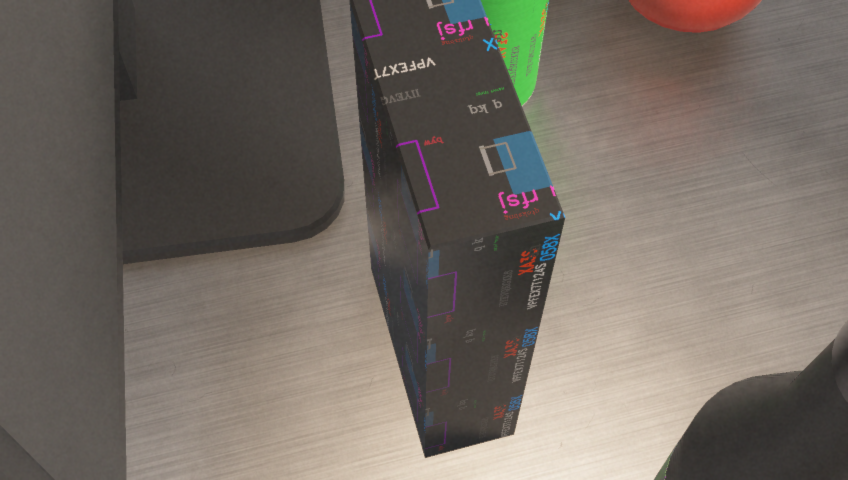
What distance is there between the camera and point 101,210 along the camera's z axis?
35.2 cm

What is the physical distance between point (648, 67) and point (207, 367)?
0.254 meters

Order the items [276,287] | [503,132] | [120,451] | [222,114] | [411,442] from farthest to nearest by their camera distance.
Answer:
[222,114]
[276,287]
[411,442]
[120,451]
[503,132]

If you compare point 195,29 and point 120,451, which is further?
point 195,29

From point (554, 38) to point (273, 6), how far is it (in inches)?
5.50

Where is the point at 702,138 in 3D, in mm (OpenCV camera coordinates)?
(131, -48, 510)

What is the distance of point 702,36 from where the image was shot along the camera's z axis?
540 mm

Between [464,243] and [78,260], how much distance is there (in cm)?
11.4

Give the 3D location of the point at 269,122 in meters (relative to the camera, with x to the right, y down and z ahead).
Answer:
(-0.071, -0.054, 0.501)

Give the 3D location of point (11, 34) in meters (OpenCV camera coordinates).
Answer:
(-0.104, -0.052, 0.274)

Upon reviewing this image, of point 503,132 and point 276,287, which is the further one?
point 276,287

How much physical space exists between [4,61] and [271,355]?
216mm

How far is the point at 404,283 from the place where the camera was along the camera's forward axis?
1.171 feet

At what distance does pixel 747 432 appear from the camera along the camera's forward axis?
0.267 m

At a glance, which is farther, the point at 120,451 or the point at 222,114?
the point at 222,114

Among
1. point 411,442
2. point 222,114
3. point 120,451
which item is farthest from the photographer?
point 222,114

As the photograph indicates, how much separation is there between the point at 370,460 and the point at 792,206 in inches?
8.76

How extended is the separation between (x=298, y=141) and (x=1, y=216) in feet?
0.840

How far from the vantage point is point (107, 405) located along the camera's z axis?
326 millimetres

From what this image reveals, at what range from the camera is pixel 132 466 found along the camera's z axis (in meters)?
0.433

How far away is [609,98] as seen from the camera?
1.710ft

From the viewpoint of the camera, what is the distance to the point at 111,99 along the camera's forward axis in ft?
1.288

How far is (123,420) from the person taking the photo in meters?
0.347
